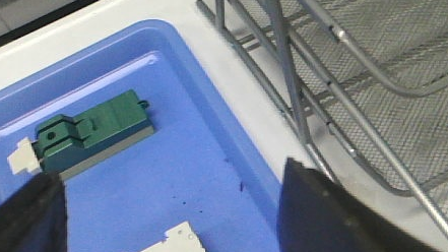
### Can I get the width of the green block?
[1] 2.5 cm
[2] 4.9 cm
[3] 9.6 cm
[4] 18.6 cm
2

### What's the span of the green block along its longest direction?
[1] 23.2 cm
[2] 11.4 cm
2

### Depth to the blue tray, please.
[1] 46.5 cm
[2] 23.6 cm
1

